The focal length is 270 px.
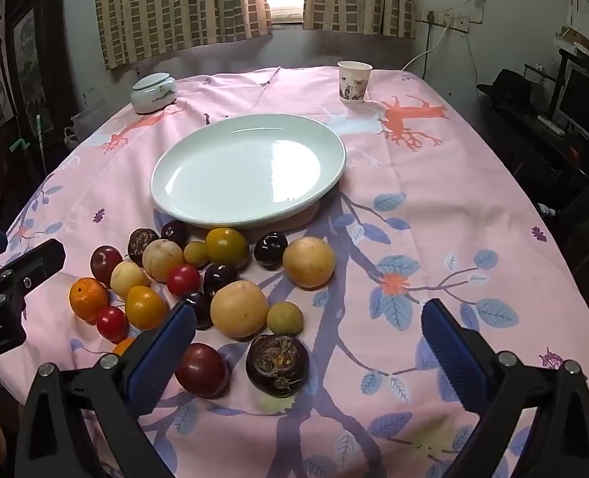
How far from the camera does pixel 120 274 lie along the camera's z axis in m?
0.213

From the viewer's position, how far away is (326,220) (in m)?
0.291

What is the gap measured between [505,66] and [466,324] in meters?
1.463

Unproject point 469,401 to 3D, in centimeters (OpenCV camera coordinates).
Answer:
(5.5, 5.3, 6.2)

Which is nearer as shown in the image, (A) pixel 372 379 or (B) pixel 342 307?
(A) pixel 372 379

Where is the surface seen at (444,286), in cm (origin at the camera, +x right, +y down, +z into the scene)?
(13.5, 4.5, 21.6)

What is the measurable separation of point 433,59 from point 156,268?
1345 mm

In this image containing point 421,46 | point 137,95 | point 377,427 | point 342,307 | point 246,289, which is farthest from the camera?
point 421,46

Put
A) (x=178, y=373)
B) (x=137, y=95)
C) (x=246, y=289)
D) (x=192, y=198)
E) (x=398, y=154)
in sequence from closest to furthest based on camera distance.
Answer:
(x=178, y=373)
(x=246, y=289)
(x=192, y=198)
(x=398, y=154)
(x=137, y=95)

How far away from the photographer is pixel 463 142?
0.368m

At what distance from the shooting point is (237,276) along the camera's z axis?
0.222m

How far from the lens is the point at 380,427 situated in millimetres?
134

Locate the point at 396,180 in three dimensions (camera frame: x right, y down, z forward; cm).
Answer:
(12.7, -7.2, 31.7)

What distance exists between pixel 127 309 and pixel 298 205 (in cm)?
18.5

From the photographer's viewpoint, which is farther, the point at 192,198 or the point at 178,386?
the point at 192,198

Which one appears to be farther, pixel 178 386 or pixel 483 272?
pixel 483 272

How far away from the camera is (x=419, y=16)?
80.1cm

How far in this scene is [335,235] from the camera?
0.274 meters

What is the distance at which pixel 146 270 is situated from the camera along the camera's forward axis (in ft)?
0.757

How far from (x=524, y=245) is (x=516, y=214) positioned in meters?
0.051

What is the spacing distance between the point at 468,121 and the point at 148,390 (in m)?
1.557

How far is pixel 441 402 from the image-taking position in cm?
15.0

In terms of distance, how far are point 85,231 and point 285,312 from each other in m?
0.317
